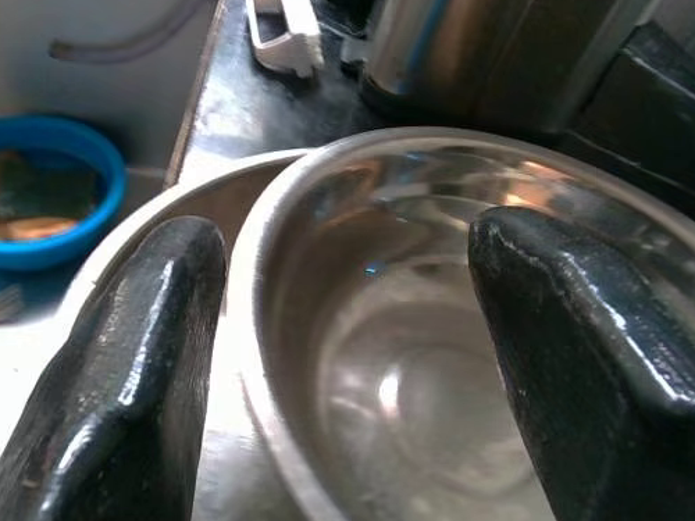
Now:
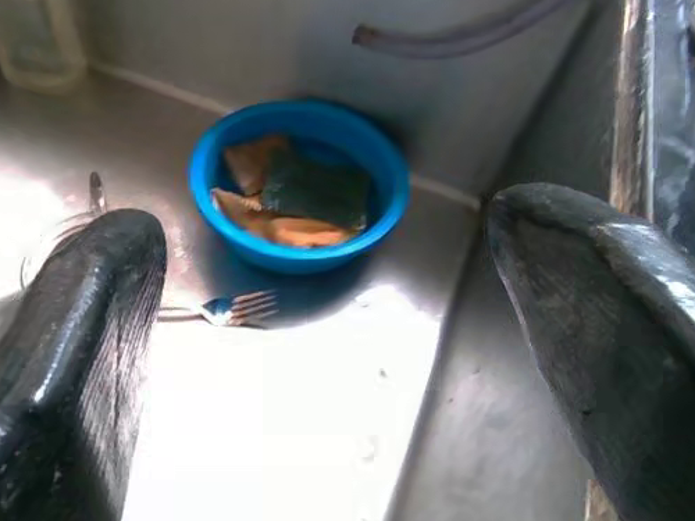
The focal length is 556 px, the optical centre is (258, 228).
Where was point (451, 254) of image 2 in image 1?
hidden
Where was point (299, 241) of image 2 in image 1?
[35, 235]
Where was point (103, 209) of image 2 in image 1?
out of view
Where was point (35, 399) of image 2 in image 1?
on the gripper
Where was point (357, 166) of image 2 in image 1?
[83, 165]
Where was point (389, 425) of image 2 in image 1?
hidden
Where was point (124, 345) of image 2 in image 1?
on the gripper
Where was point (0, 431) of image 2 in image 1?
on the gripper
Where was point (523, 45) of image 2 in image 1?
[183, 43]
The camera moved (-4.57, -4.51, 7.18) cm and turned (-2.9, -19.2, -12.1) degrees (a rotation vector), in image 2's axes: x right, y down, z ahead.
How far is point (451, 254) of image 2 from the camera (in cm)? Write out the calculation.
Same point in image 1: hidden, so can't triangulate
Depth by eye ~ 41.0 cm
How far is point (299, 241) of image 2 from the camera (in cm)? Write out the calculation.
Same point in image 1: (35, 235)
Lens distortion: small
Without the rotation = (35, 235) rotated by (2.9, 19.2, 12.1) degrees = (237, 182)
Disparity in x = 237 - 299 = -62 px
Pixels from centre = 237 - 258 = -21 px
Depth = (focal length * move right - pixels from centre * move ahead) / disparity = (556 * (-4.57) - (-21) * 7.18) / (-62) = (-2540.92 - (-150.78)) / (-62) = -2390.14 / (-62) = 38.6 cm
